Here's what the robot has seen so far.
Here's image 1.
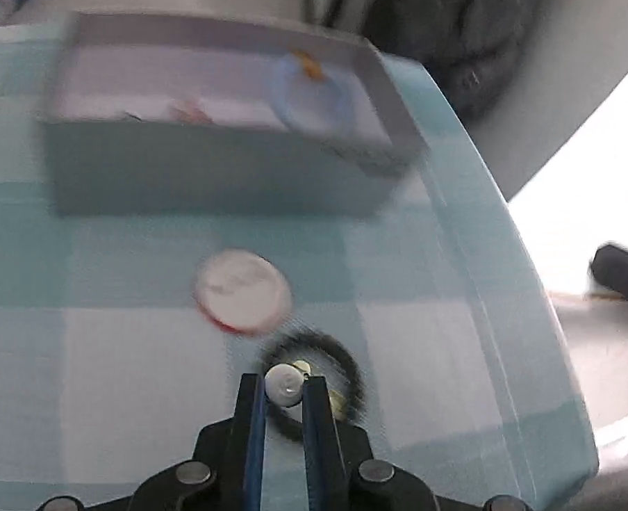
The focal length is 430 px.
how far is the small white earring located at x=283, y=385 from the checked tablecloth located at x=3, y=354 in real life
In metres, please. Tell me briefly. They're about 0.125 m apart.
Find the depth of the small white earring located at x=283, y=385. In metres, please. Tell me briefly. Close to 0.121 m.
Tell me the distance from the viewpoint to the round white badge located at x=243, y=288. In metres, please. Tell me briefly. It's about 0.203 m away.
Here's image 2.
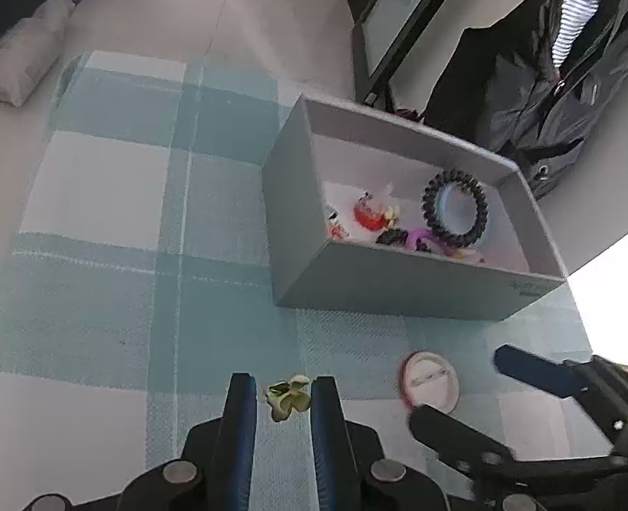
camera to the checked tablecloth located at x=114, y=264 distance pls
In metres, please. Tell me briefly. 0.192 m or so.
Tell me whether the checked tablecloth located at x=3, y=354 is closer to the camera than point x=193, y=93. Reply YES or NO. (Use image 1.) YES
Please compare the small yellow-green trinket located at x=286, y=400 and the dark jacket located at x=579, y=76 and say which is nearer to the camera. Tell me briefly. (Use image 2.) The small yellow-green trinket is closer to the camera.
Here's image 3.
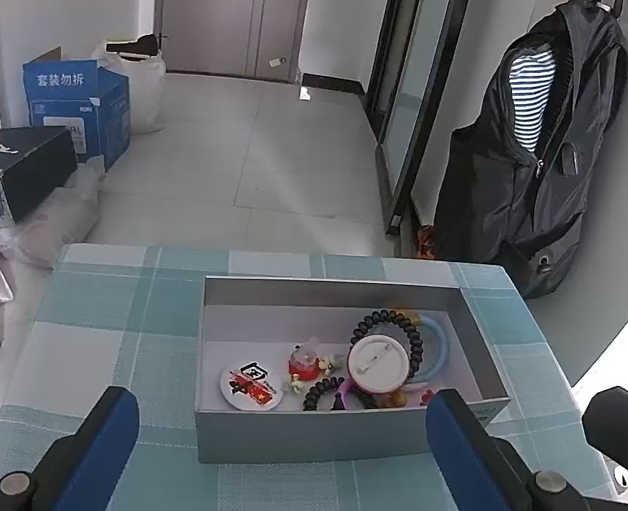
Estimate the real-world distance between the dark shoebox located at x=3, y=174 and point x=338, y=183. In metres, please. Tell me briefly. roughly 1.041 m
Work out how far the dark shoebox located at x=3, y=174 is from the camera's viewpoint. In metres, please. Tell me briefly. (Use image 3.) Close to 0.712 m.
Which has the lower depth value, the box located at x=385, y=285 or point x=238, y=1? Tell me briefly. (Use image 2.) the box located at x=385, y=285
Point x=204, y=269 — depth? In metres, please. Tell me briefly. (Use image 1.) I'd estimate 0.203 m.
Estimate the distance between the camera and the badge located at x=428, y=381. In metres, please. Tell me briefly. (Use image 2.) 0.235 m.
